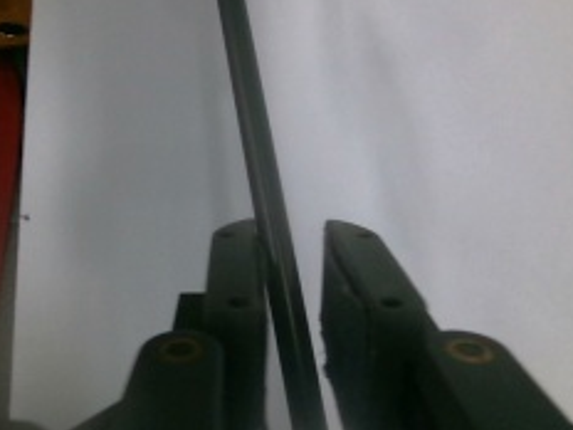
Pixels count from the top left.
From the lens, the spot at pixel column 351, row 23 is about 17 cm away.
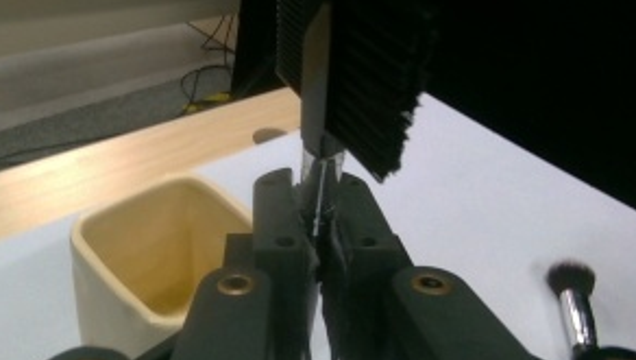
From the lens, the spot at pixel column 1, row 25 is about 119 cm away.
